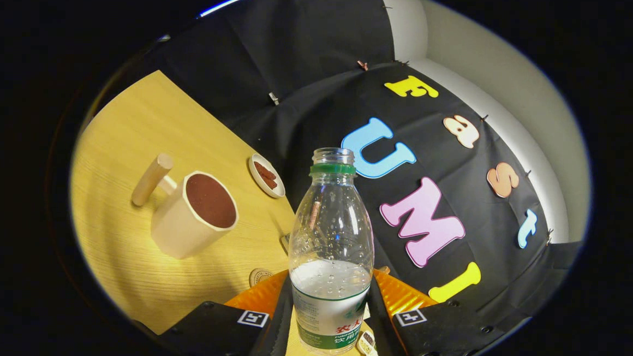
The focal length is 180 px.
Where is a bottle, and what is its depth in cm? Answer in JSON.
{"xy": [331, 249], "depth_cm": 10.0}
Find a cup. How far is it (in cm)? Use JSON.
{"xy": [195, 214], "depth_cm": 13.3}
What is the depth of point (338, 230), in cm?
10.2
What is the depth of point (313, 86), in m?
1.01
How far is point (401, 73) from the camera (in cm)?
101.8
